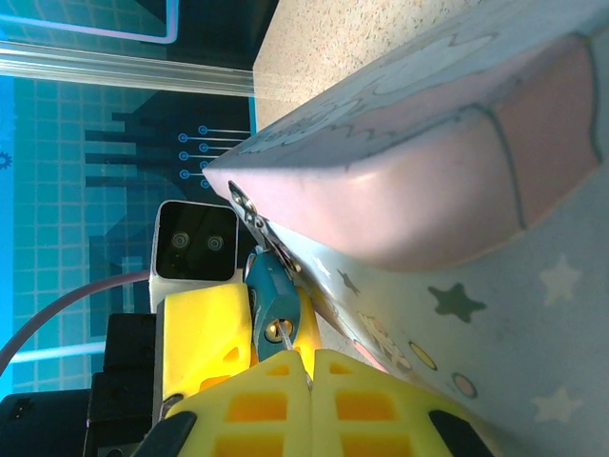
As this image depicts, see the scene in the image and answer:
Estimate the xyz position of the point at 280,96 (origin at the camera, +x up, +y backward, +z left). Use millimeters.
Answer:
(203, -555, 38)

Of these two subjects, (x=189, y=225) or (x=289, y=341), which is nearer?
(x=289, y=341)

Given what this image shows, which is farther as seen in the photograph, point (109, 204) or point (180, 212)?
point (109, 204)

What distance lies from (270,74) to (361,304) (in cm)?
59.2

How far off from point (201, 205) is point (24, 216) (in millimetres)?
598

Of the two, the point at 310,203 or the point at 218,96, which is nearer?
the point at 310,203

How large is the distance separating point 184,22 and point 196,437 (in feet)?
2.264

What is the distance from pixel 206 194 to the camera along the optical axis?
2.408 ft

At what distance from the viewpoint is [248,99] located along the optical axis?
2.571 feet

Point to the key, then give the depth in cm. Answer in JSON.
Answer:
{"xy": [285, 336], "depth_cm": 10.5}

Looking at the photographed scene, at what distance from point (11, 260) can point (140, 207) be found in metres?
0.217

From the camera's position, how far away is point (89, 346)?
632 mm

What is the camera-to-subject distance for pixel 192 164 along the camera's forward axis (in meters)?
0.733

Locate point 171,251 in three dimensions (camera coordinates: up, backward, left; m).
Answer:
(-0.010, -0.191, 0.069)

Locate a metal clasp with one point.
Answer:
(250,214)

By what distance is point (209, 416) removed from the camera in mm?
62

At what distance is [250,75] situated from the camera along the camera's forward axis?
764 mm

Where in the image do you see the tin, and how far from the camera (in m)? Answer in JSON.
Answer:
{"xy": [448, 142], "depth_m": 0.041}

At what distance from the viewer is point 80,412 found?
20.0 cm

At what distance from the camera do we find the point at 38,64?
64.4 cm
